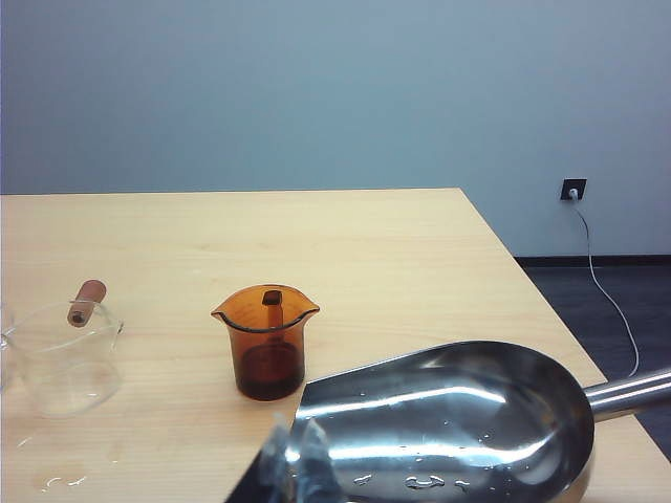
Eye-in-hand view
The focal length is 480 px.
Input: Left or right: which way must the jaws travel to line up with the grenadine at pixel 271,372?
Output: left
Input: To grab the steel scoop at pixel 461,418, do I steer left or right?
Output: right
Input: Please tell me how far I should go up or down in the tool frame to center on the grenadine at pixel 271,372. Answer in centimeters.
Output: down: 15.5
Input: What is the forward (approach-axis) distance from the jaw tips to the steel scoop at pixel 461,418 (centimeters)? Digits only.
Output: 13.0
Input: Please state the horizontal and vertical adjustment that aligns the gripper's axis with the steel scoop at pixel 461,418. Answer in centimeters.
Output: right: 7.8, down: 15.4
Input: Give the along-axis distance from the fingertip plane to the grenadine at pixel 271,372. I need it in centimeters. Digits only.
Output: 16.6
